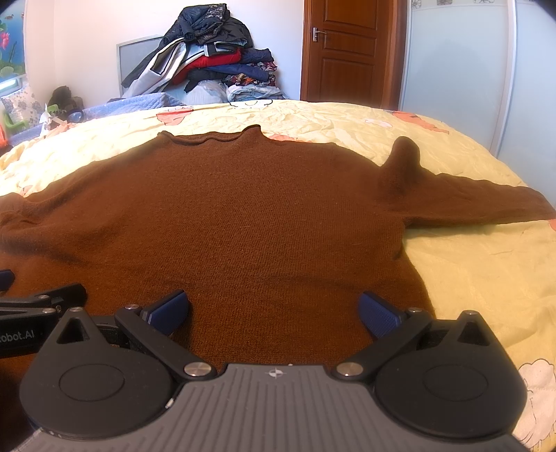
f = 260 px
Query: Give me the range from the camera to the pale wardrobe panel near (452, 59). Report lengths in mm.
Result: 713 mm
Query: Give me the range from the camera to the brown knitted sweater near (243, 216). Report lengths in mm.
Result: 209 mm
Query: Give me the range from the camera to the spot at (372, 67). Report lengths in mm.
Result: 2015 mm
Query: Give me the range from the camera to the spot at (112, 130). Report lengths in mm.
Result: 462 mm
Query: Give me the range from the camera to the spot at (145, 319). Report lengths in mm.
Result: 84 mm
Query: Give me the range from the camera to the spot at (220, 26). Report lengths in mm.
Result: 1460 mm
